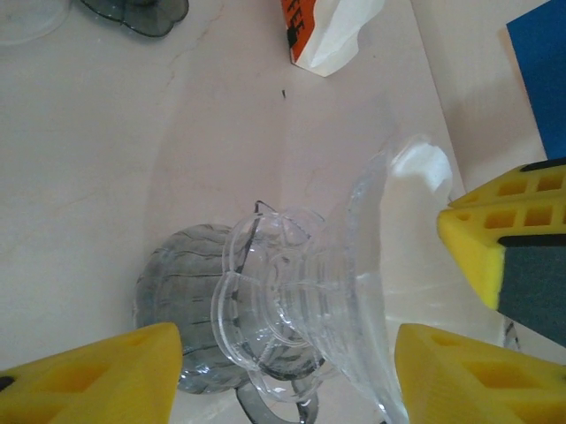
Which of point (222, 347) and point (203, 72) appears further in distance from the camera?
point (203, 72)

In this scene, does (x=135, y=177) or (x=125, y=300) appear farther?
(x=135, y=177)

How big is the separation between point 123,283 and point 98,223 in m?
0.041

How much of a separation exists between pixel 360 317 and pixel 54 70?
0.782 ft

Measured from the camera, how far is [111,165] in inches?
9.00

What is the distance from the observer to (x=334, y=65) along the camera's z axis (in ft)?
1.302

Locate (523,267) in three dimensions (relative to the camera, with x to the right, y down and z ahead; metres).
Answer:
(0.081, 0.019, 0.116)

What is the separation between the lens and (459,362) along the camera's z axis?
68 mm

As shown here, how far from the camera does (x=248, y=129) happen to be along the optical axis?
31.8 centimetres

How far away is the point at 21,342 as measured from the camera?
0.585 feet

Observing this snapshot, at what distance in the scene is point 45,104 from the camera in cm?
21.0

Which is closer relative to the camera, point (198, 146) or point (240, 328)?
point (240, 328)

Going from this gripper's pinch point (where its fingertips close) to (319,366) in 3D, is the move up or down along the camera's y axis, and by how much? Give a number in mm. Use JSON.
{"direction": "down", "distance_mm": 44}

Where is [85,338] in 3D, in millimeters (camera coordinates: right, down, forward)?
(-113, 73, 197)

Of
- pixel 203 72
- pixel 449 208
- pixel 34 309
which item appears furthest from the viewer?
pixel 203 72

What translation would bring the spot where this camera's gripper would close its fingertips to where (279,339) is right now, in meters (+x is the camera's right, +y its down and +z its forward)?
(-0.003, 0.024, 0.067)

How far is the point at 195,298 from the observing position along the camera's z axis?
0.597 ft

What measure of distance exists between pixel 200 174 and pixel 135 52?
0.335 ft

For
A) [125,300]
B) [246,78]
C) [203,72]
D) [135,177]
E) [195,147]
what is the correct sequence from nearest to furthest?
[125,300] → [135,177] → [195,147] → [203,72] → [246,78]

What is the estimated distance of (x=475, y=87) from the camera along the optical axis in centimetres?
66.1

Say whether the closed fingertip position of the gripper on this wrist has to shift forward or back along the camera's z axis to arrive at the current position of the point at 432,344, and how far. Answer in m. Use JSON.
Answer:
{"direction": "back", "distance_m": 0.017}

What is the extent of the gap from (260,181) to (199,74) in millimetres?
104

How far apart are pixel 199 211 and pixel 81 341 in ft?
0.371

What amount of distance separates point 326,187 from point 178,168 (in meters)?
0.169

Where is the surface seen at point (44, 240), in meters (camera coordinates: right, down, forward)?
(-0.135, 0.016, 0.194)

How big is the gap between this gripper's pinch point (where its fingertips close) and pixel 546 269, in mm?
87

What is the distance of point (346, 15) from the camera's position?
13.64 inches
